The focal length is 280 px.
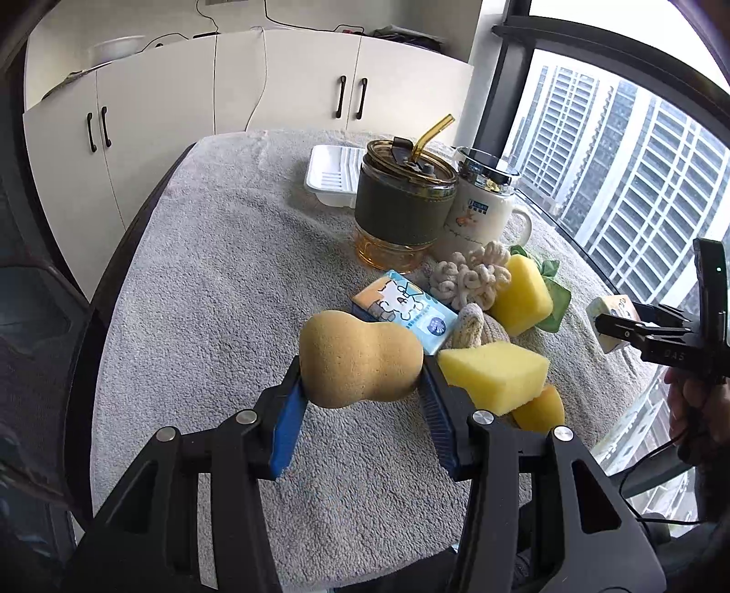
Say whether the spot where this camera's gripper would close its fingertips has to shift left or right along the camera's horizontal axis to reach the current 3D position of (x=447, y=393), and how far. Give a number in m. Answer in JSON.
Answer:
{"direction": "right", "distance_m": 0.029}

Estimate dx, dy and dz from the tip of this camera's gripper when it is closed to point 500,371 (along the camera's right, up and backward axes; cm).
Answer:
(8.1, -1.2, -1.5)

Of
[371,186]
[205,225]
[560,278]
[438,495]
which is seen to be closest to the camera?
[438,495]

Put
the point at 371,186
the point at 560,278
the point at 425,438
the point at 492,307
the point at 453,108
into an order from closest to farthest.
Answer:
the point at 425,438 → the point at 371,186 → the point at 492,307 → the point at 560,278 → the point at 453,108

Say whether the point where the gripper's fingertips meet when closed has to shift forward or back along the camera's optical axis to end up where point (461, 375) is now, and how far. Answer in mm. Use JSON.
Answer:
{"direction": "forward", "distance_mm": 22}

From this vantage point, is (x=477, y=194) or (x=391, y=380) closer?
(x=391, y=380)

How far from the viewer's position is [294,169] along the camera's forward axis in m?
0.431

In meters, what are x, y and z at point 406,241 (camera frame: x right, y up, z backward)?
(0.039, 0.043, -0.242)

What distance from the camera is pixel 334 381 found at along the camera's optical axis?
0.093 metres

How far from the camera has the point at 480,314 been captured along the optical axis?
0.624ft

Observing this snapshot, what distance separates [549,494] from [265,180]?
0.450 m

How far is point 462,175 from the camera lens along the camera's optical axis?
0.247 metres

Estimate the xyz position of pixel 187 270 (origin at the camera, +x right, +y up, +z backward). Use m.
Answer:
(-0.173, 0.021, -0.240)

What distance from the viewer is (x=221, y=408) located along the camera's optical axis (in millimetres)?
161

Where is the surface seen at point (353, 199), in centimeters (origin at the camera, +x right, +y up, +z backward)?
(-1.0, 11.0, -32.4)

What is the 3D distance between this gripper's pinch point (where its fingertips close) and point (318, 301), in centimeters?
11.9

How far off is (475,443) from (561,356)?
9.68 inches

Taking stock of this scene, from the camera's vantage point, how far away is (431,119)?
2.508 feet

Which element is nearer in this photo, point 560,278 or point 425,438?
point 425,438

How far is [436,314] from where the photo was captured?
0.214 m

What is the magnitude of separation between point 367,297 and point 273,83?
0.699 metres

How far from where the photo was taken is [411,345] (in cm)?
10.5

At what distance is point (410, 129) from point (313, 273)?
0.741m

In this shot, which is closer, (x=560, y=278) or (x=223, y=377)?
(x=223, y=377)

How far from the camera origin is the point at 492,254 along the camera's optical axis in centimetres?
23.5

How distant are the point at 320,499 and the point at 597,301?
281mm
